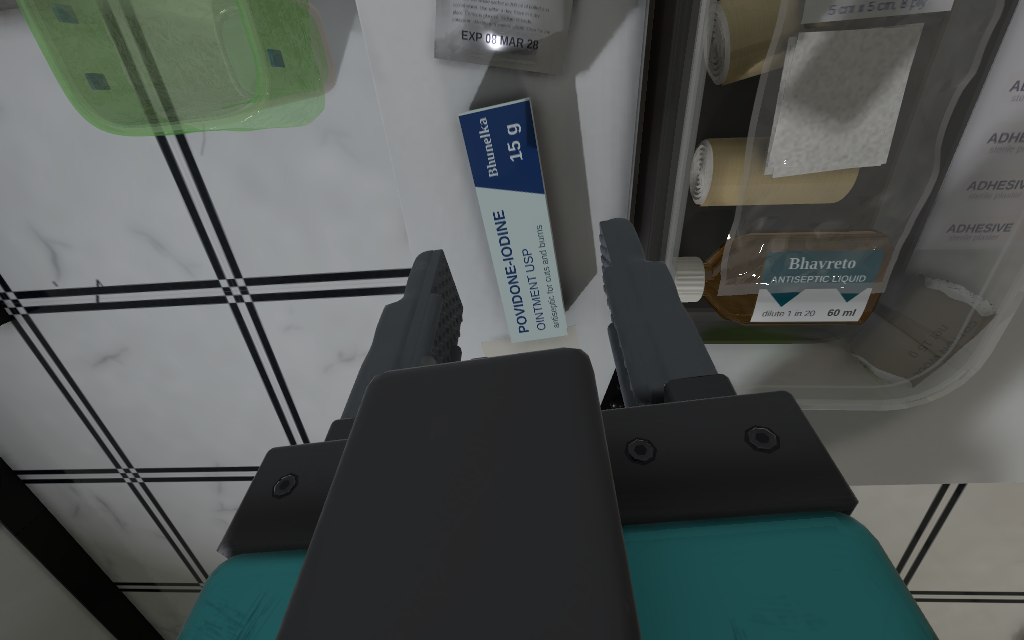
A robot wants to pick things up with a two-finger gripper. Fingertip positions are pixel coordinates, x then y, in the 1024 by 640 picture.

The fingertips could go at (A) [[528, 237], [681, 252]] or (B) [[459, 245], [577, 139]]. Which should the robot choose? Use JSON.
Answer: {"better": "B", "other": "finger_hits_object"}

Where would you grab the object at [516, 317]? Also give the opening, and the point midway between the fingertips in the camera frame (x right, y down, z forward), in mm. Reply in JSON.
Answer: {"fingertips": [[472, 233], [571, 215]], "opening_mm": 54, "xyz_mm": [5, -50, 226]}

